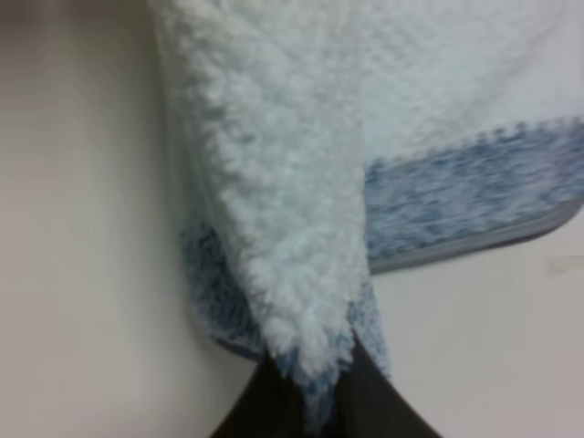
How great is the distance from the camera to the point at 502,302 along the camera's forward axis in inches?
10.54

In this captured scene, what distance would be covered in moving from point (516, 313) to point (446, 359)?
0.133 feet

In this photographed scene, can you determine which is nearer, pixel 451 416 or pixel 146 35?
pixel 146 35

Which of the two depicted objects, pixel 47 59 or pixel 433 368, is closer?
pixel 47 59

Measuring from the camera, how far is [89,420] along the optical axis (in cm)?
24.3

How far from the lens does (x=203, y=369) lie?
0.811ft

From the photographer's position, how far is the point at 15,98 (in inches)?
8.47

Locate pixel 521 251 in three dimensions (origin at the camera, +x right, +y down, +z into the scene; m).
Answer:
(0.106, 0.015, 0.264)

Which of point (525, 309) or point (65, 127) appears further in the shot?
point (525, 309)

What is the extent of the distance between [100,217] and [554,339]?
222 millimetres

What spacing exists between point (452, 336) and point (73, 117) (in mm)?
193

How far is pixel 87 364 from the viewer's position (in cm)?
23.8

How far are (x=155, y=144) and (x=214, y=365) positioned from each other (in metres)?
0.100

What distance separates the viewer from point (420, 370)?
26.7cm

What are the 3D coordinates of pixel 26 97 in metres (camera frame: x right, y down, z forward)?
(-0.103, -0.047, 0.216)

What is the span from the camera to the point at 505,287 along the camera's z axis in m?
0.266

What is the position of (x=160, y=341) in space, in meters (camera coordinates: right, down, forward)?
(-0.058, 0.052, 0.241)

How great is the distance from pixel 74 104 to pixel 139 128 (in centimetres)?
2.5

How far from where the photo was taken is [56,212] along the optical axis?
0.737ft

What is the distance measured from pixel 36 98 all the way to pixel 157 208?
0.061m

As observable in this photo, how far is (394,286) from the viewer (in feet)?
0.833
